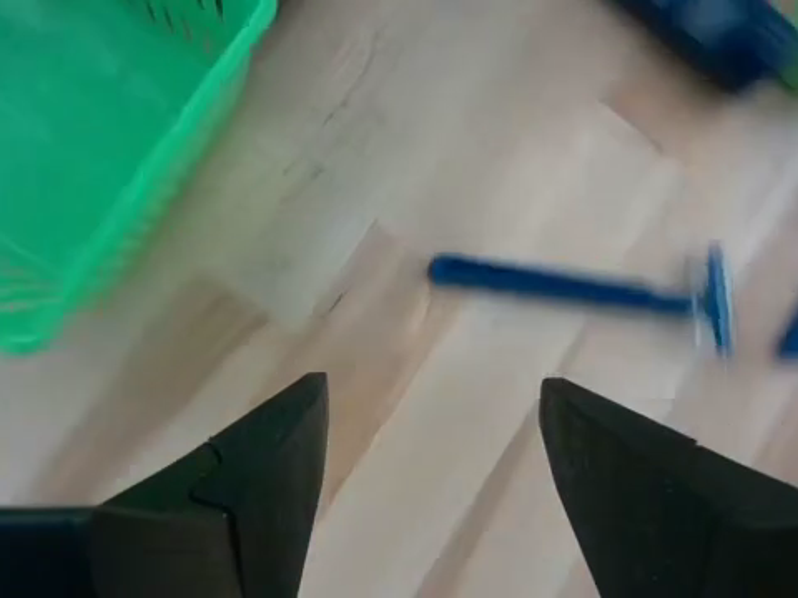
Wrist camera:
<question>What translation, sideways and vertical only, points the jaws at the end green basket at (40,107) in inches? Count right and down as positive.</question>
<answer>[-5.0, -2.2]</answer>
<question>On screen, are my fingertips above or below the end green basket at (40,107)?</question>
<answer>below</answer>
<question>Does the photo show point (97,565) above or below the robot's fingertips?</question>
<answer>below</answer>
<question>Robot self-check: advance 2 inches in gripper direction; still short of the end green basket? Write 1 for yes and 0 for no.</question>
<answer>1</answer>
